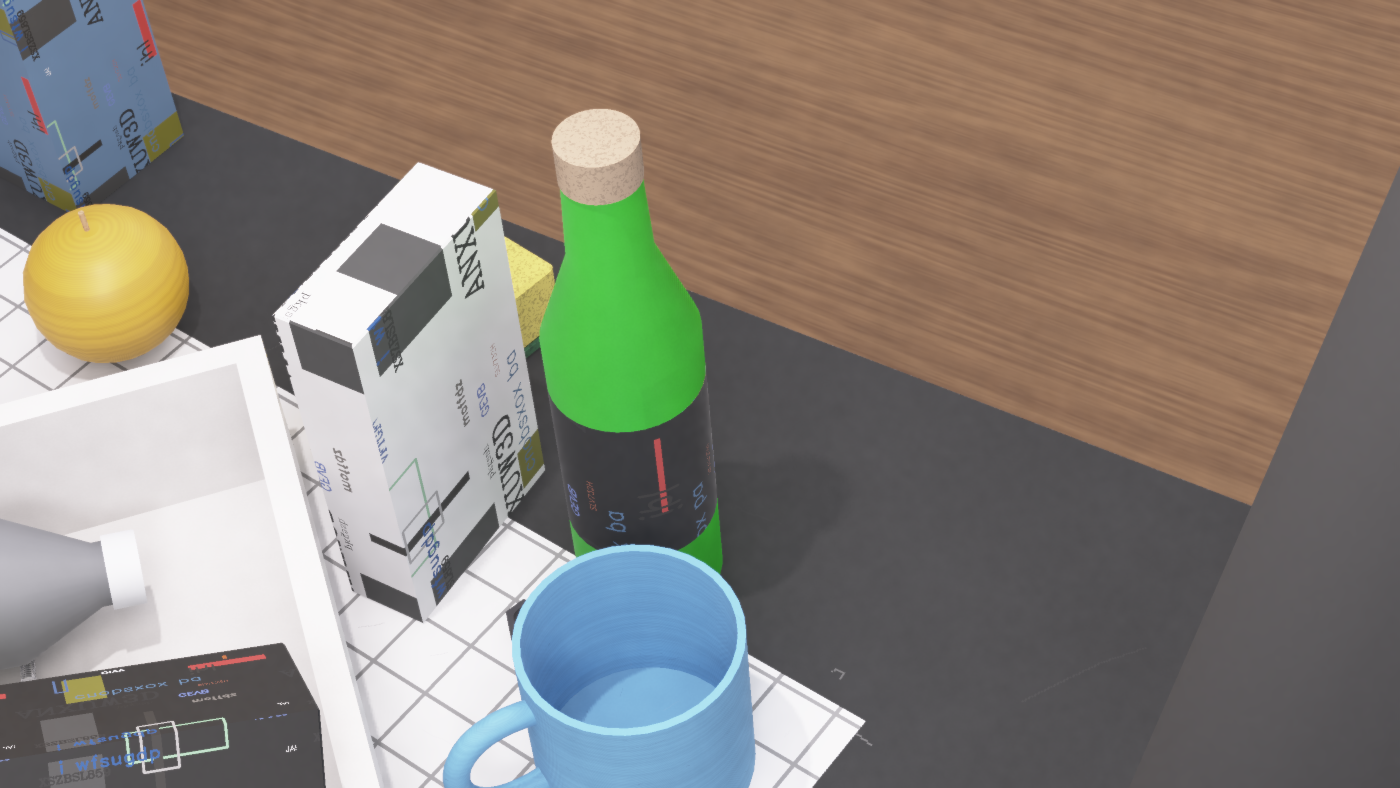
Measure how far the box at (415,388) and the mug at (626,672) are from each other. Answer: 14.3 cm
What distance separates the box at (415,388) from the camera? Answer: 83.5 cm
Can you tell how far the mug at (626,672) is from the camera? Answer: 87.9 cm
